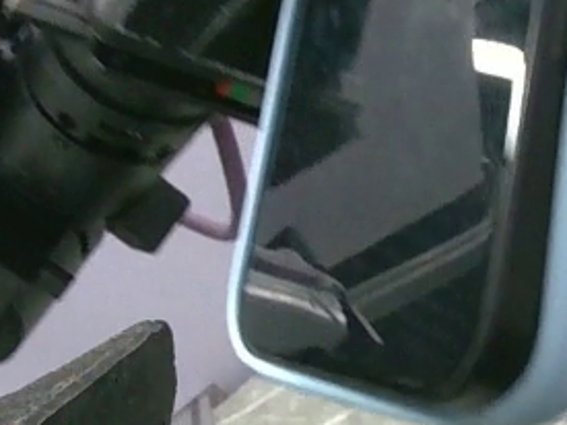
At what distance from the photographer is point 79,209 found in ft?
0.962

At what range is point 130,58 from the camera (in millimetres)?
203

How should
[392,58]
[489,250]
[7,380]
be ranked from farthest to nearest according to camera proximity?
[7,380] > [392,58] > [489,250]

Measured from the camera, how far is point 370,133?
132 millimetres

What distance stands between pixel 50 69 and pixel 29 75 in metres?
0.012

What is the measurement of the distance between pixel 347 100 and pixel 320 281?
0.029m

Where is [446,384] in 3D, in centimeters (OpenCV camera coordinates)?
(1.9, 2.0, 10.4)

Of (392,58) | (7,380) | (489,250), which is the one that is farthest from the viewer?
(7,380)

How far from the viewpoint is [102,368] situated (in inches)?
4.79

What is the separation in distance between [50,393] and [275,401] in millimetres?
577

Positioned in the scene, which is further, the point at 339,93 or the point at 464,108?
the point at 339,93

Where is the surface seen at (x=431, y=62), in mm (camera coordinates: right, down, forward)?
(21, -21, 122)

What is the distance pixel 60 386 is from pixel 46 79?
0.152 meters

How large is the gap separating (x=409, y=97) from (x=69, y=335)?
653 mm

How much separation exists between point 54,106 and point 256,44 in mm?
87

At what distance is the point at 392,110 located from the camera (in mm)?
128

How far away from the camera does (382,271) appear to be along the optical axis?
0.395 ft

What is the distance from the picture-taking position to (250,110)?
20.8cm

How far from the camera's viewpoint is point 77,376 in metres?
0.119

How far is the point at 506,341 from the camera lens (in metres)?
0.100

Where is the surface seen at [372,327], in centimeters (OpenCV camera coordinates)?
(1.2, 1.5, 11.9)

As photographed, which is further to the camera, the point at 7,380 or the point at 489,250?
the point at 7,380
